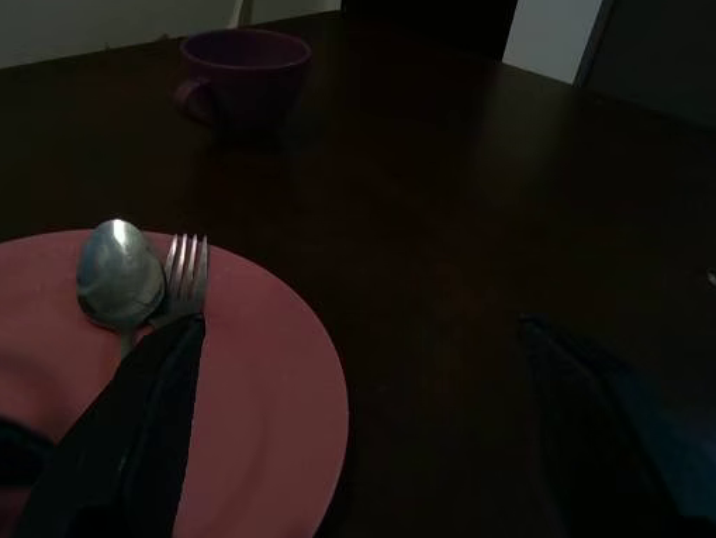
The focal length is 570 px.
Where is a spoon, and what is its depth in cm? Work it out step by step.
Position in the image: (121, 285)
Edge pixels: (86, 241), (149, 315)
Span in pixels = √((149 - 86)² + (315 - 241)²) = 97 px
Actual span ≈ 4.2 cm
Depth = focal length × actual span / span in pixels = 570 × 4.2 / 97 = 24.7 cm
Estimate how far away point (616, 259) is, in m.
0.34
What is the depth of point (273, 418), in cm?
21.3
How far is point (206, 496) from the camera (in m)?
0.19
